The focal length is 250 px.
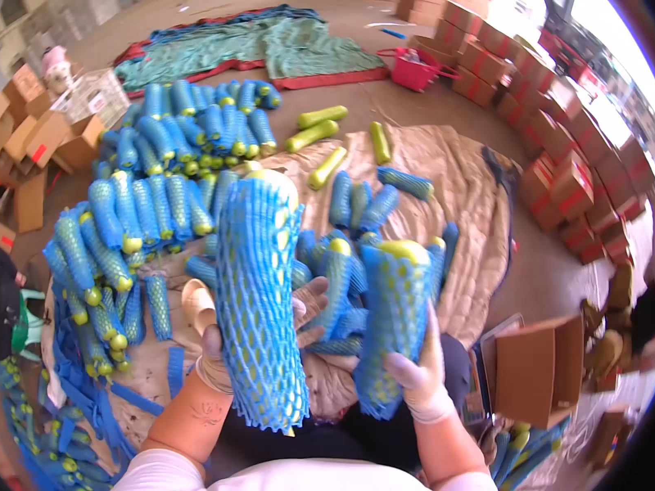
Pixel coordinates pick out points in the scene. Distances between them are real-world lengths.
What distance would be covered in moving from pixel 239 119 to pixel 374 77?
32.96 inches

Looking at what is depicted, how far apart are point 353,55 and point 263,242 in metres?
1.60

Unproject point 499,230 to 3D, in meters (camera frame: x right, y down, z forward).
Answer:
(0.683, -0.051, 0.824)

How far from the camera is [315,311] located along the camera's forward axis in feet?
0.98

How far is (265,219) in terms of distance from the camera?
17.4 centimetres

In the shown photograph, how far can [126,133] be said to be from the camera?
0.67 meters

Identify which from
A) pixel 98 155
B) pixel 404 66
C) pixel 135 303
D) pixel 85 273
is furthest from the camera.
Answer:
pixel 404 66

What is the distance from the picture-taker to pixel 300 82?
3.611 feet

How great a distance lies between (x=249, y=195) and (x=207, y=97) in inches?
40.16

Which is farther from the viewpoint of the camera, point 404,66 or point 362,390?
point 404,66

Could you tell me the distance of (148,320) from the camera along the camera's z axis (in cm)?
63.4

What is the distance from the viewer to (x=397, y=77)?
1121mm

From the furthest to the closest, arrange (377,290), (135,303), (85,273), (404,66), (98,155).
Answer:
(404,66) > (98,155) > (135,303) > (85,273) > (377,290)

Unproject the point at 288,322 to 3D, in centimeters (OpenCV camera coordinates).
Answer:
(-3.2, 6.5, 20.4)

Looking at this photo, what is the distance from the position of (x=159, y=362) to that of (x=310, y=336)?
0.64 metres

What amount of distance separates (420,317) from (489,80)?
155.4 cm

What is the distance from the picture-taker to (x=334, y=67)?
121.4 cm

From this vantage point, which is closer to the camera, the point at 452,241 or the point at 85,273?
the point at 85,273

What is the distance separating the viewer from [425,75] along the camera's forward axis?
105.3cm

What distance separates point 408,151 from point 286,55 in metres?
0.95

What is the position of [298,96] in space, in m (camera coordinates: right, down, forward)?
(-0.124, -0.732, 1.075)

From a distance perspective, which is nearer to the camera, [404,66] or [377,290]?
[377,290]

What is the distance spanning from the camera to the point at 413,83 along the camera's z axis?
1107 mm
